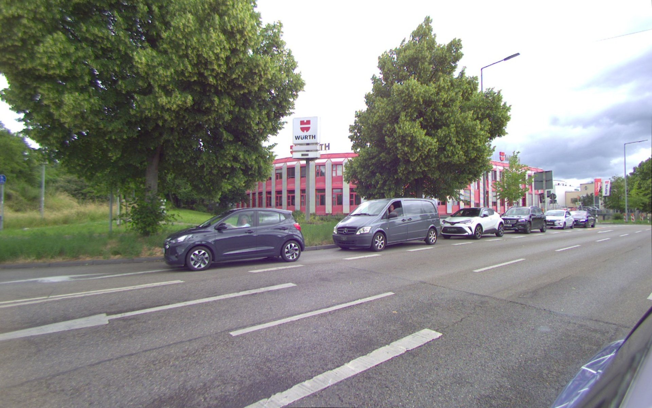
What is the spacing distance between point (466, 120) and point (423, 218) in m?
6.81

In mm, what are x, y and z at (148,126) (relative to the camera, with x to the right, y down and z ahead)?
(-5353, -2165, 10407)

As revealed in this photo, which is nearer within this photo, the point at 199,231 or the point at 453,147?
the point at 199,231

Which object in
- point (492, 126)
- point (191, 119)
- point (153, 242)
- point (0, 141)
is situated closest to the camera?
point (191, 119)

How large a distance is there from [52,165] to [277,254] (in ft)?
26.0

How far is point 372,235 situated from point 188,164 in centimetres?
733

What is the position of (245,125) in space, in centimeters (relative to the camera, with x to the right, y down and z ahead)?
(-251, -236, 1110)

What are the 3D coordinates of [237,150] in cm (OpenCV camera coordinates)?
(-290, -165, 1159)

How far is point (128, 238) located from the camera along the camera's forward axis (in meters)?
11.1

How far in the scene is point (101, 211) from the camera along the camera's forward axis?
26.9 metres

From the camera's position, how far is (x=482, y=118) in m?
19.5

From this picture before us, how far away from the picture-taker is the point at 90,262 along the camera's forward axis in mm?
9462

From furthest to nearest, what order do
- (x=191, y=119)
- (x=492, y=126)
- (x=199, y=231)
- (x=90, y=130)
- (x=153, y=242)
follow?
(x=492, y=126) → (x=153, y=242) → (x=90, y=130) → (x=191, y=119) → (x=199, y=231)

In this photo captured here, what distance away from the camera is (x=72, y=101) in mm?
8539

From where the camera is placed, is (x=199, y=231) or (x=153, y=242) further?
(x=153, y=242)

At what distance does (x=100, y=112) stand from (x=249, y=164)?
4.69m

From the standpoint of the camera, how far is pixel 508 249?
11453mm

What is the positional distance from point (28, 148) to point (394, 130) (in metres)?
14.9

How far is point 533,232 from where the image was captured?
20.2 metres

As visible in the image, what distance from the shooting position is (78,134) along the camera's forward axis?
10.5m

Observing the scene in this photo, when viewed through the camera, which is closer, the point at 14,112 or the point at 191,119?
the point at 191,119

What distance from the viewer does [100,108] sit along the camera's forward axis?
9.92 m

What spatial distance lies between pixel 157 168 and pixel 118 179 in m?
1.43
